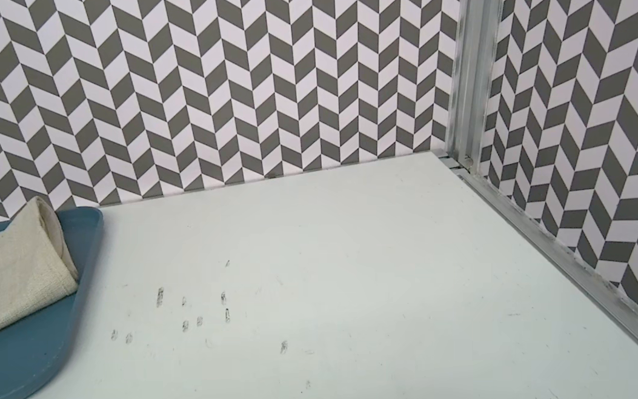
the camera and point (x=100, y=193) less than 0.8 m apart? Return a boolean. true
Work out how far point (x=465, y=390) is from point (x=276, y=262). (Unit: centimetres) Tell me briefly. Measured point to point, point (x=465, y=390) and point (x=276, y=262) are 16.5 cm apart.
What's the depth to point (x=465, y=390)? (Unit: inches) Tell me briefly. In this image, the depth of point (x=465, y=390) is roughly 9.8 in.
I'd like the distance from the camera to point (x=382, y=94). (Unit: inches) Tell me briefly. Relative to the camera, point (x=382, y=94) sits at a depth of 19.9 in.
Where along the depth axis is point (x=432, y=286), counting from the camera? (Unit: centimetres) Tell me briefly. From where the picture was taken, point (x=432, y=286) is about 32.0 cm away.
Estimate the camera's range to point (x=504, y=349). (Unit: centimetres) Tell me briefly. The camera is separated from point (x=504, y=349) by 27.2 cm.
